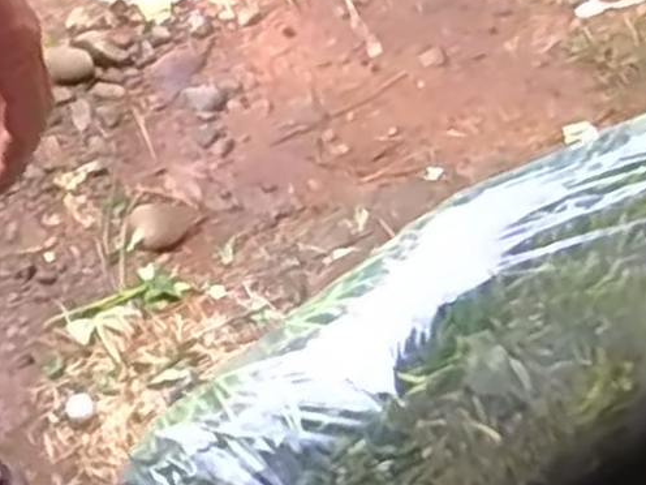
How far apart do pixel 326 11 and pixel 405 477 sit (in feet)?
3.830

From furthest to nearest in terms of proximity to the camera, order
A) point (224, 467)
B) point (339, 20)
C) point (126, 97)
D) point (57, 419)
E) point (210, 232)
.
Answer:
point (339, 20) → point (126, 97) → point (210, 232) → point (57, 419) → point (224, 467)

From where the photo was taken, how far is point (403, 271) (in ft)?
2.650

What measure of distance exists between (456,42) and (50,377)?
35.36 inches

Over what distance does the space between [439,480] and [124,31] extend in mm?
1153

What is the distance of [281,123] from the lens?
1.518 meters

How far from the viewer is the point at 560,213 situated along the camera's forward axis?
86.6 centimetres

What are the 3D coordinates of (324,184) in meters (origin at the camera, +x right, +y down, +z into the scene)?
(0.003, -0.082, 1.419)

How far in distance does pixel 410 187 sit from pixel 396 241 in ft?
1.891

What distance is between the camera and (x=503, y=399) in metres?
0.757

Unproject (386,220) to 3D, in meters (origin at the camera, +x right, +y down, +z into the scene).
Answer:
(0.087, -0.029, 1.372)

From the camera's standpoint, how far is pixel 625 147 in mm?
906

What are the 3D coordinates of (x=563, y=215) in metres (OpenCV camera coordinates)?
(0.208, -0.023, 0.863)

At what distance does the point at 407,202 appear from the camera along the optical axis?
1.396 m

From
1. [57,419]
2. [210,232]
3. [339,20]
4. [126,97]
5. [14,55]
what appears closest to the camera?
[14,55]

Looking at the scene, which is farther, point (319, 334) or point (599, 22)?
point (599, 22)

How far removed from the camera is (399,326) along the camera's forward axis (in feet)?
2.487

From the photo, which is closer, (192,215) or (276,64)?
(192,215)

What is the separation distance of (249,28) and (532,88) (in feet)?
1.591

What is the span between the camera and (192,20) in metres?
1.677

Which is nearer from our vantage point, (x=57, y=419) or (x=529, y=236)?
(x=529, y=236)

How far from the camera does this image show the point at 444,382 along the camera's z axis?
769 millimetres

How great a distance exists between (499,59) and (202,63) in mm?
489
